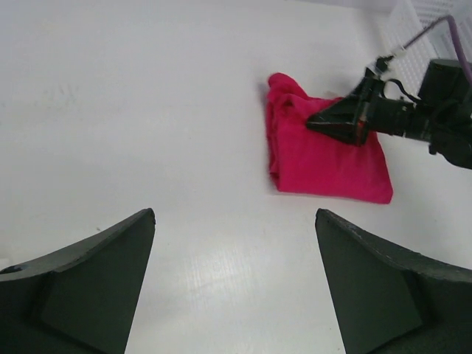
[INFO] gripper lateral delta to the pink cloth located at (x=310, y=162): Right 125 millimetres
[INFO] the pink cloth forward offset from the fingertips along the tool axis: 247 millimetres
